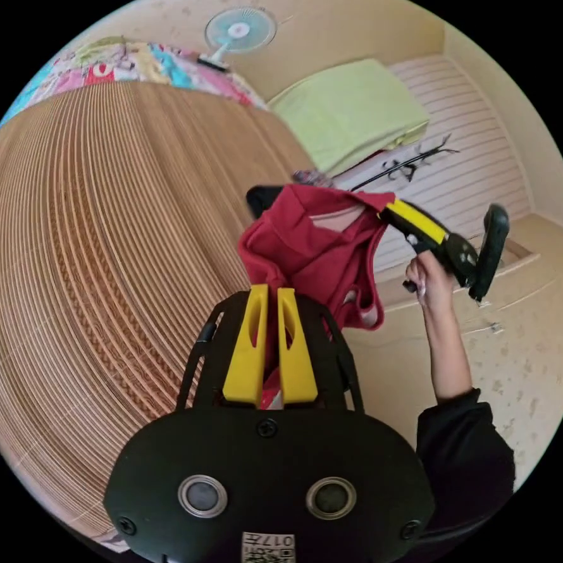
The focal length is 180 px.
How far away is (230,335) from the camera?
0.274 feet

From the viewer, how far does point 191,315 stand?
11.84 inches

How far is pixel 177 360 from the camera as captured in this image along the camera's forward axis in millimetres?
256

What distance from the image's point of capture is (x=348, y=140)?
149.3 cm

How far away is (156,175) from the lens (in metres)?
0.299

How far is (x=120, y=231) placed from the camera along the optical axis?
0.232 m

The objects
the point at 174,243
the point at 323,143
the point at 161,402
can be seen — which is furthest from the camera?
the point at 323,143

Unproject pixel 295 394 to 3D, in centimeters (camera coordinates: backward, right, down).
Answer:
(-6.1, 0.6, 4.4)

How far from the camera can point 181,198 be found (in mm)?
342

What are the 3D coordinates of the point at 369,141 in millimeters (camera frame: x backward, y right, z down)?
(-1462, 968, -1534)

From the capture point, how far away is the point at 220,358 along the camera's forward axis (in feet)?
0.236

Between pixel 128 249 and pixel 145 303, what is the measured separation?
0.102 metres

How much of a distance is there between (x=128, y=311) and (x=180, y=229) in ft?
0.628

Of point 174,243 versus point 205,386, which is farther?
point 174,243

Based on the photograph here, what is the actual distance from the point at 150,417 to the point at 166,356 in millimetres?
111

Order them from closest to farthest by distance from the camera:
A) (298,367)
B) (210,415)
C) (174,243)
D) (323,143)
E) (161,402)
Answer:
1. (210,415)
2. (298,367)
3. (161,402)
4. (174,243)
5. (323,143)

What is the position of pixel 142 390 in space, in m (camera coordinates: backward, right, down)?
(-0.194, -0.220, 0.170)

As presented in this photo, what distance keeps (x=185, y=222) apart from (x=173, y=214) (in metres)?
0.032

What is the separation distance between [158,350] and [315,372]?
285mm

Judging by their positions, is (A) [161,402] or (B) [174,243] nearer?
(A) [161,402]

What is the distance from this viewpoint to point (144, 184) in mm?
278

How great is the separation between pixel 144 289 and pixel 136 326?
0.212ft

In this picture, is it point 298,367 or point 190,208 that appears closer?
point 298,367
